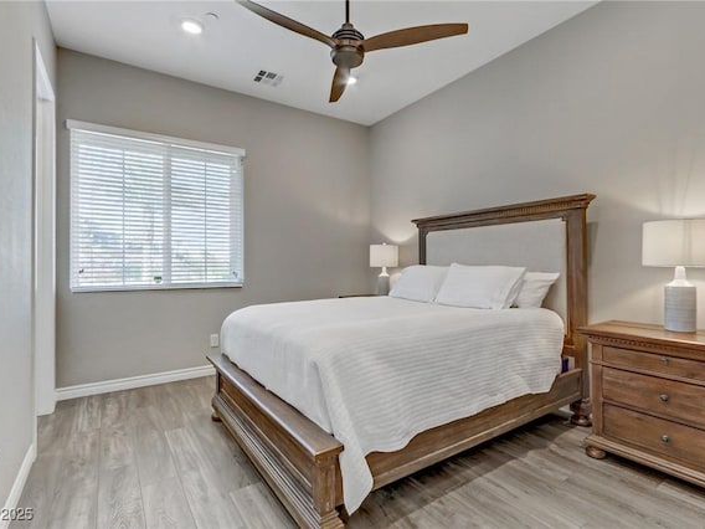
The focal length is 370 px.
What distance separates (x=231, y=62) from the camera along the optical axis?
3469 mm

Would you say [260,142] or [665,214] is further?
[260,142]

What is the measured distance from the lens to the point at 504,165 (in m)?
3.36

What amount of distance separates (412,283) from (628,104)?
6.78ft

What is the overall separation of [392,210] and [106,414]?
3535 mm

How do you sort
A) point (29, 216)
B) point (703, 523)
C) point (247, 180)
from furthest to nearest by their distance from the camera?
1. point (247, 180)
2. point (29, 216)
3. point (703, 523)

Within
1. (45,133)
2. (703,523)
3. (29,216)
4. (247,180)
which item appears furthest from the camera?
(247,180)

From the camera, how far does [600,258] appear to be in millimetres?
2687

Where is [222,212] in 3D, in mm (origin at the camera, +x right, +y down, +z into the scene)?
(-1388, -553, 4026)

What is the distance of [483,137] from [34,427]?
4.04m

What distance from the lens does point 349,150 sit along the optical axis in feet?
16.2

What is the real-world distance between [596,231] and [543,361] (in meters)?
1.09

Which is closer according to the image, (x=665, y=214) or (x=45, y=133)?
(x=665, y=214)

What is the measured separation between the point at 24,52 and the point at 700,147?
3.92 meters

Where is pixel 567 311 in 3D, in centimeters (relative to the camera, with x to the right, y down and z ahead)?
(161, 35, 274)

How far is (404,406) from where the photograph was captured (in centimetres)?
174

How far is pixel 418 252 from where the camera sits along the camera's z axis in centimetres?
419

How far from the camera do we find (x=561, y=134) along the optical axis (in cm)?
293

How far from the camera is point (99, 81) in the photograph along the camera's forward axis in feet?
11.1

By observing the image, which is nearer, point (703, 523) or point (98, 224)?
point (703, 523)

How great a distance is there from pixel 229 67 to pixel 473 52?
2.26 meters

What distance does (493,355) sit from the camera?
215 cm

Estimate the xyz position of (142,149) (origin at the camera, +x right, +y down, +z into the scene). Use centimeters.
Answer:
(-200, -109, 359)
